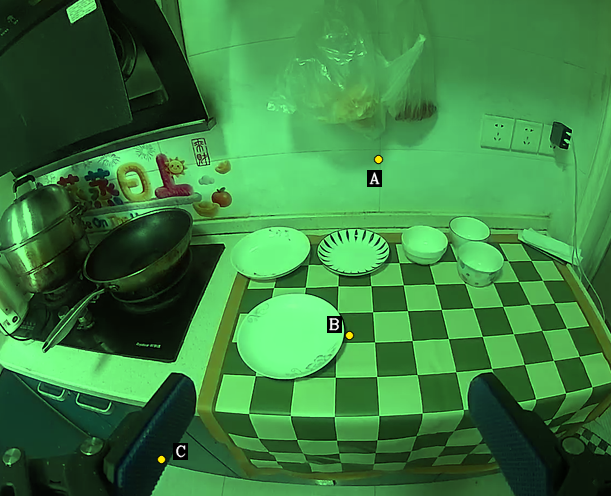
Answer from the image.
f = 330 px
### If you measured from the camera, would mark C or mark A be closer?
mark C

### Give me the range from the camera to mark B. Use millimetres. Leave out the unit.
665

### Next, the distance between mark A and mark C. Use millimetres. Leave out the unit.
855

